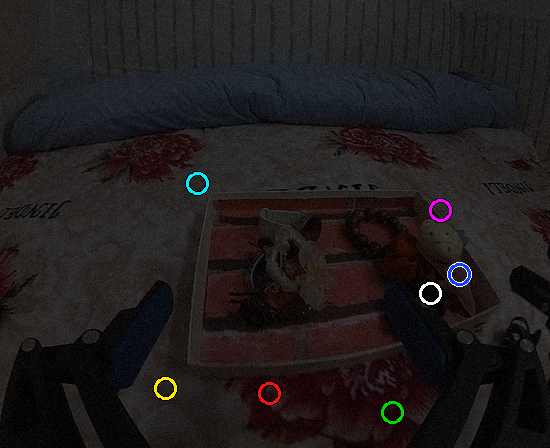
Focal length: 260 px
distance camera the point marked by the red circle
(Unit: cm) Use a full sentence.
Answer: Along the camera's viewing axis, the point marked by the red circle is 18.6 cm out.
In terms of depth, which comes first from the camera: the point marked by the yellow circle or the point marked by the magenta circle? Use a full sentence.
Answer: In this photo, of the point marked by the yellow circle and the point marked by the magenta circle, the one closer to the camera is the point marked by the yellow circle.
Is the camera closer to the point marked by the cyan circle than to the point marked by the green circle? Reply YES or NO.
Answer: NO
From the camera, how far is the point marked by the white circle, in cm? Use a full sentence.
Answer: The distance between the camera and the point marked by the white circle comes out to 22.8 cm.
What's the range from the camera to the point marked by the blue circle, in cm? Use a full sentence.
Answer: From where the picture was taken, the point marked by the blue circle is about 23.7 cm away.
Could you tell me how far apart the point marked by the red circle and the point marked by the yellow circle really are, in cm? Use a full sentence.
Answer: The Euclidean distance from the point marked by the red circle to the point marked by the yellow circle measures 9.1 cm.
